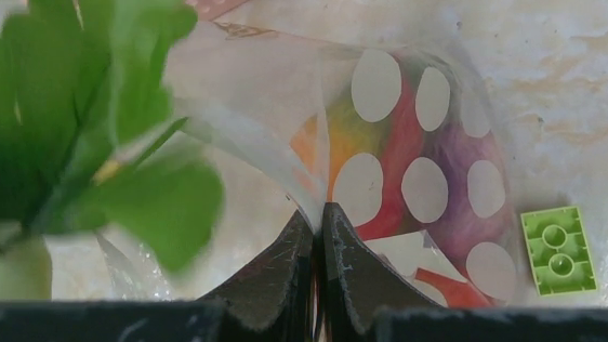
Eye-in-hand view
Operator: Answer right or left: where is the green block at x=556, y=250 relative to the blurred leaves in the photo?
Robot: right
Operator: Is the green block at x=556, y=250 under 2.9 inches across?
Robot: Yes
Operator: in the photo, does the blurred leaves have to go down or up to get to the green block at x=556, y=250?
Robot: down
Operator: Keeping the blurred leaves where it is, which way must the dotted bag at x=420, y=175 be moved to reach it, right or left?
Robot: left
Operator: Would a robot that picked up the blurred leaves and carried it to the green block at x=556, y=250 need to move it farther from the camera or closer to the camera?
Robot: farther
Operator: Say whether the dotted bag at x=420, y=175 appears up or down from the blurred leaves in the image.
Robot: down
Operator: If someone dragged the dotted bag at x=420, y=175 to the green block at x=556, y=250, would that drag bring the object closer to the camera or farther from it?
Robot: farther
